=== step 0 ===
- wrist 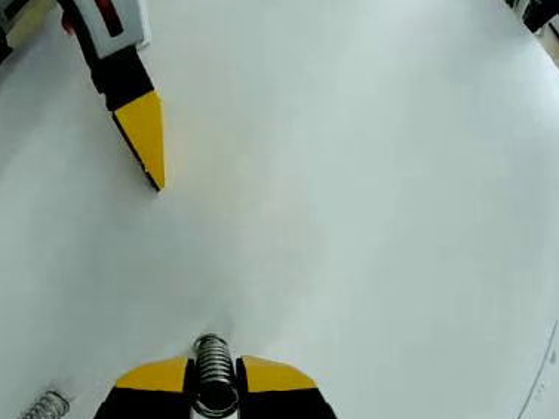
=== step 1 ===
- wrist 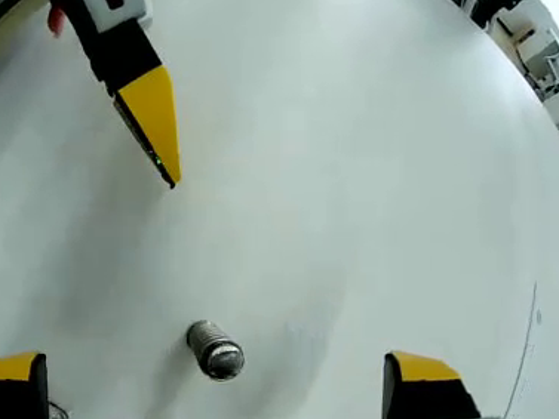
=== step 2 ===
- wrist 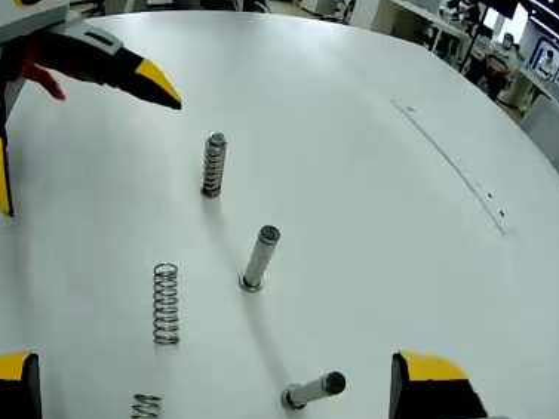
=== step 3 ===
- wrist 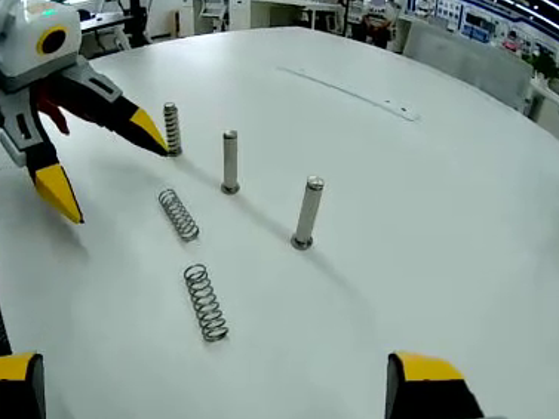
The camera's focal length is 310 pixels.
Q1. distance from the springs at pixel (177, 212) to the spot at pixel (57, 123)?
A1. 17.5 cm

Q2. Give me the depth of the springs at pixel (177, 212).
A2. 24.2 cm

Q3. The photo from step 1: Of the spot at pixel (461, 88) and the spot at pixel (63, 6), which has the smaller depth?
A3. the spot at pixel (63, 6)

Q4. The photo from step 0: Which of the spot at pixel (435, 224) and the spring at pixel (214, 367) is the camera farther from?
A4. the spot at pixel (435, 224)

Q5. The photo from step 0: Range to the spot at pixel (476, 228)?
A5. 20.7 cm

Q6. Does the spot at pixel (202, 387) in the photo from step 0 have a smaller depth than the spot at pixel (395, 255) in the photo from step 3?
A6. yep

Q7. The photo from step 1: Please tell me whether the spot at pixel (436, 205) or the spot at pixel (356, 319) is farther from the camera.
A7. the spot at pixel (436, 205)

